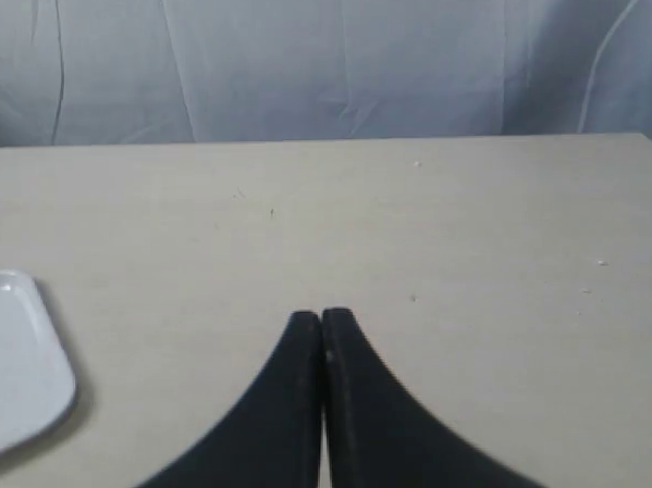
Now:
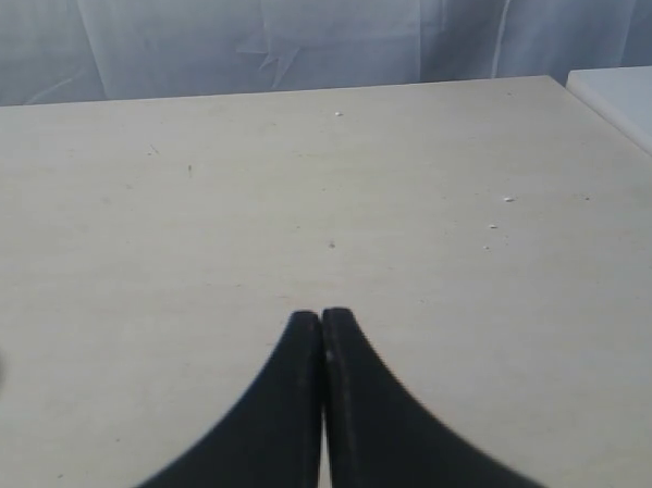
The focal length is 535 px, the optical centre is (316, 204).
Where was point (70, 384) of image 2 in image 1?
[155, 417]
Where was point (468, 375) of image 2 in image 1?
[561, 449]
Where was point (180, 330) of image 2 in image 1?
hidden
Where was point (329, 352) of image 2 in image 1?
on the gripper
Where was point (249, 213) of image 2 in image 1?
[329, 259]
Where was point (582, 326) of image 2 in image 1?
out of view
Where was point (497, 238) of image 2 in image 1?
[591, 302]
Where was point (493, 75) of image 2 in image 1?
[580, 131]
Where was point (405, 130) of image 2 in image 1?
[487, 184]
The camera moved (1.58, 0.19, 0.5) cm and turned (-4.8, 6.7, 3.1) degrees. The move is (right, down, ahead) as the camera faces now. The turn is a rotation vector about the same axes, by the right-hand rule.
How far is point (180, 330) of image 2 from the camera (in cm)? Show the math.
In image 1: hidden, so can't triangulate
Depth ~ 35.1 cm
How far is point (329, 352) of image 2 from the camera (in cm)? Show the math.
In image 1: it moves with the camera, so can't triangulate
Depth ~ 9.7 cm
